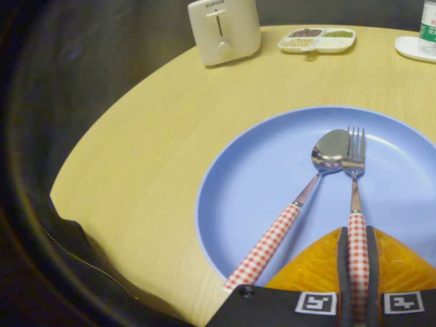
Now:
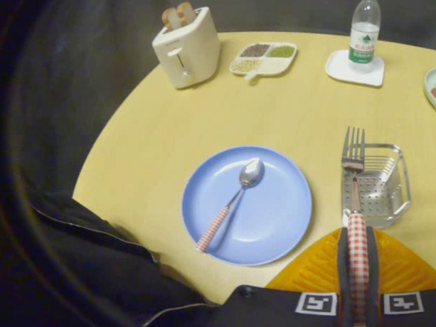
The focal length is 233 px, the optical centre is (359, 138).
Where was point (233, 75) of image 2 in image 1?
[282, 53]
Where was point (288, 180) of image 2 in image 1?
[399, 157]
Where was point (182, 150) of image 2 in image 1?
[209, 126]
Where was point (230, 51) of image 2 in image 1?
[274, 37]
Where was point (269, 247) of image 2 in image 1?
hidden
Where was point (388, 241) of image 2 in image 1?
on the gripper
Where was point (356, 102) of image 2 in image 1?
out of view
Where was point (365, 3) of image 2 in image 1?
out of view
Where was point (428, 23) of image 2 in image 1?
out of view
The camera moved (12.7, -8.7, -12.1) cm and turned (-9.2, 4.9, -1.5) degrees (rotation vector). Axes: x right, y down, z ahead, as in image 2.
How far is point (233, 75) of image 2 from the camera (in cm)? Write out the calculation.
In image 1: (282, 53)
Lens distortion: too large to triangulate
Estimated depth ≈ 49.8 cm
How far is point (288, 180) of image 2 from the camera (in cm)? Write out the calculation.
In image 1: (399, 157)
Lens distortion: too large to triangulate
Estimated depth ≈ 33.7 cm
